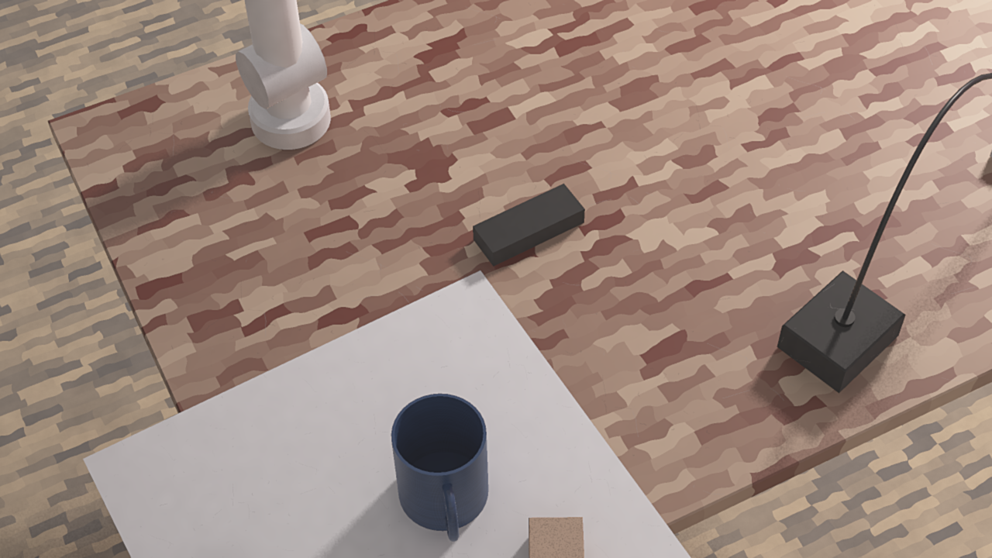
The distance from the block at (x=528, y=224) to the mug at (x=441, y=448) is 0.30 metres.
The camera sees the block at (x=528, y=224) at a depth of 1.71 metres.
The camera depth at the mug at (x=441, y=448) is 1.56 metres.
In this photo, of the point at (x=608, y=518) and the point at (x=990, y=532), the more distant one is the point at (x=990, y=532).
The camera depth at the point at (x=532, y=521) is 1.47 metres.
Measured from the camera, the point at (x=473, y=232) is 1.72 metres away.
Measured from the camera, the point at (x=260, y=370) is 1.63 metres away.
